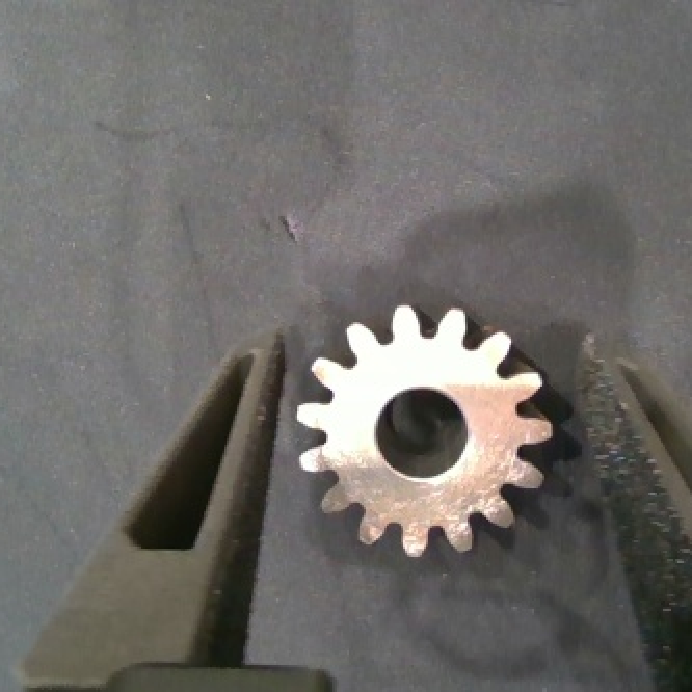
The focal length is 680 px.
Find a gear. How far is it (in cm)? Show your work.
Position in the image: (427, 381)
Edges: (398, 522), (456, 311)
Apparent span = sqrt((456 - 398)^2 + (522 - 311)^2) = 219 px
True span ≈ 3.8 cm
Depth = focal length * true span / apparent span = 680 * 3.8 / 219 = 11.8 cm
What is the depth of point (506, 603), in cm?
13.7
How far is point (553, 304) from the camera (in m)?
0.129
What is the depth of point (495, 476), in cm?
11.8
